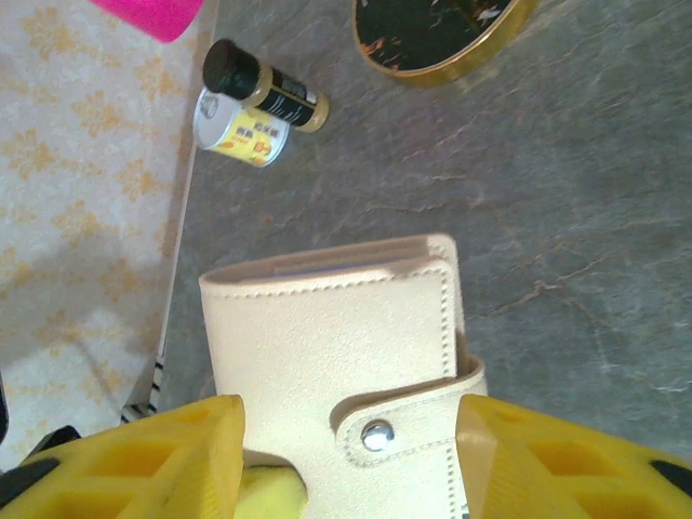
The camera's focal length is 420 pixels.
What is the depth value of the surface at 502,322?
It's 0.256m away.
What is the depth value of the surface at 225,105?
It's 0.386m away.
What is the depth value of the surface at 545,313?
It's 0.240m away.
What is the depth value of the surface at 657,345?
It's 0.203m away.
